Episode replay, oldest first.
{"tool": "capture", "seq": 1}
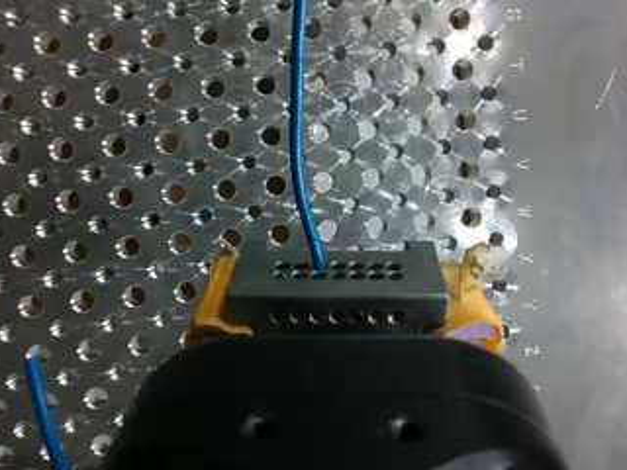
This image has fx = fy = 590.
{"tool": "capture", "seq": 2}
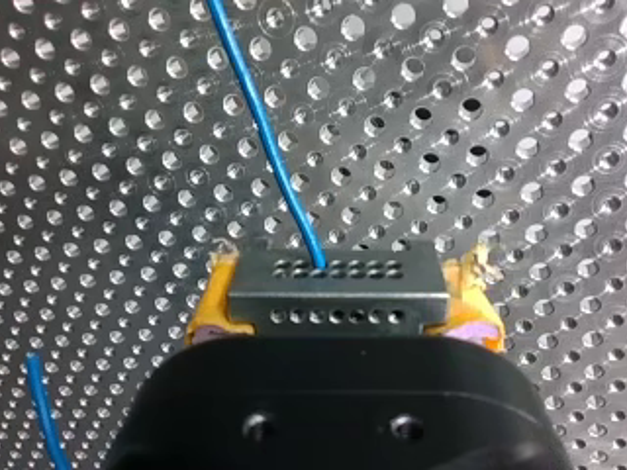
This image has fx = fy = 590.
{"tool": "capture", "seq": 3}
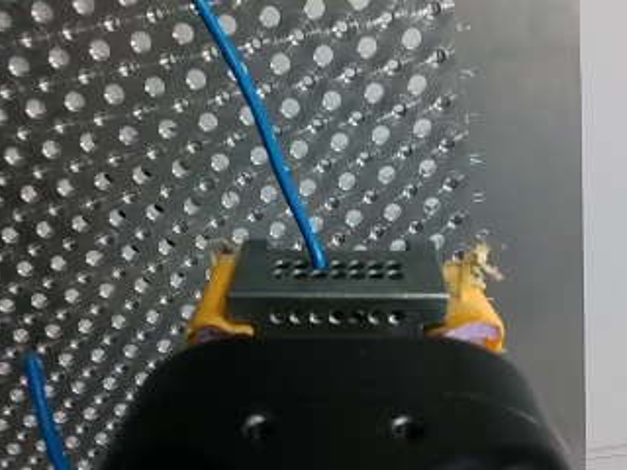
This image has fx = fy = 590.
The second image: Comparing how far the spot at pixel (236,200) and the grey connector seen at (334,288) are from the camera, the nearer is the grey connector seen at (334,288).
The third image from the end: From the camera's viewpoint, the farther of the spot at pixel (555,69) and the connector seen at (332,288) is the spot at pixel (555,69).
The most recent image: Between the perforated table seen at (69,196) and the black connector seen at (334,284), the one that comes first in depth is the black connector.
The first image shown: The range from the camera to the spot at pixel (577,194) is 24.6 centimeters.
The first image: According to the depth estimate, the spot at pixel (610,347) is 25.3 centimeters from the camera.
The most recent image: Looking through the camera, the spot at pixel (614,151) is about 30.3 centimeters away.
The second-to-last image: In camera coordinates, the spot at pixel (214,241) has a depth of 30.2 centimeters.
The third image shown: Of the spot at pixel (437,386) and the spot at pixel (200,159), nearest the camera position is the spot at pixel (437,386).
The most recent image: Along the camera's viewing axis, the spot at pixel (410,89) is 27.1 centimeters out.
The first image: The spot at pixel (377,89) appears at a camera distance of 23.7 centimeters.
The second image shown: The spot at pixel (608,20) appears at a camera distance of 20.9 centimeters.
